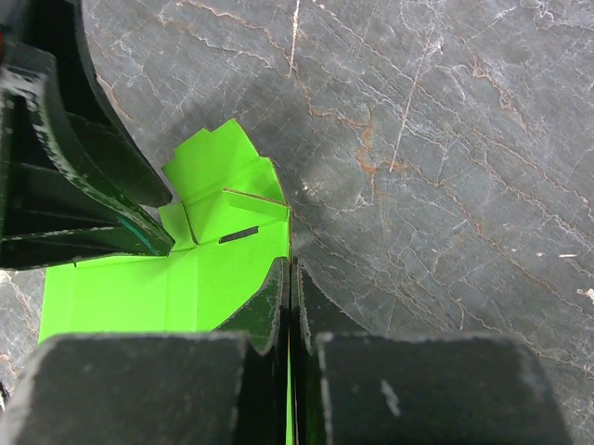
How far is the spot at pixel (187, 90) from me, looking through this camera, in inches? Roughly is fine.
~10 in.

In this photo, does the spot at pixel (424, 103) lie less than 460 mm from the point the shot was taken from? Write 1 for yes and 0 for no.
1

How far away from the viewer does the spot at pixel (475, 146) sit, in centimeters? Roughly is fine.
~20 cm.

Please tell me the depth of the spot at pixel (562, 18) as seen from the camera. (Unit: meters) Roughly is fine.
~0.20 m.

